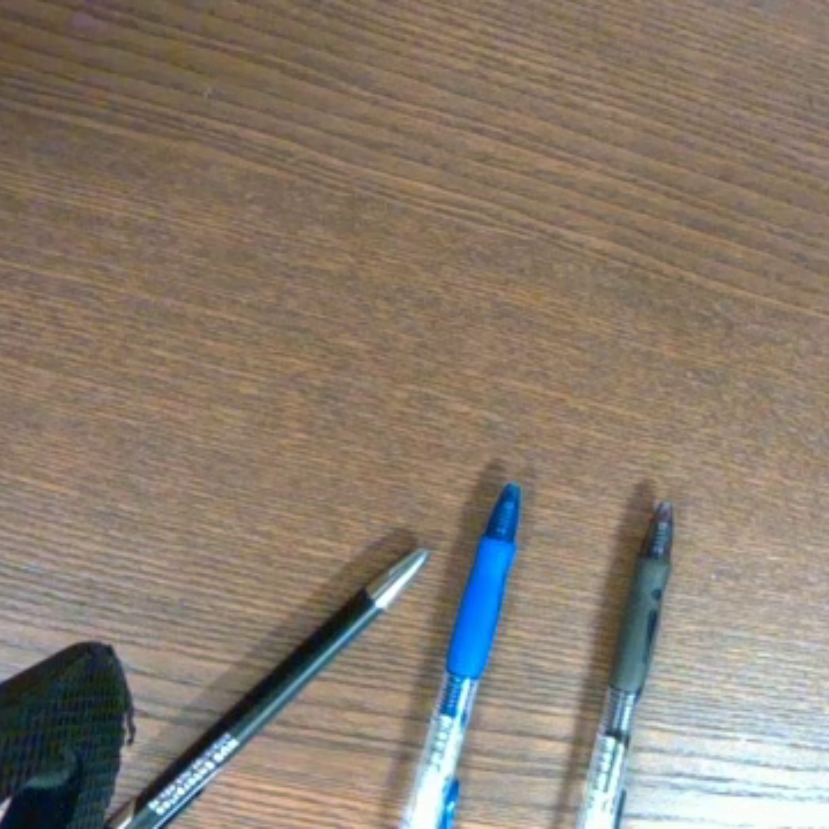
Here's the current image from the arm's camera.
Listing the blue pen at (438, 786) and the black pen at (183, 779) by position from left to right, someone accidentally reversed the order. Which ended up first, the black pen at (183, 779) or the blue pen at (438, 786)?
the blue pen
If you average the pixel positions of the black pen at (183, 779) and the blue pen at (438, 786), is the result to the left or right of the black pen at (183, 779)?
right
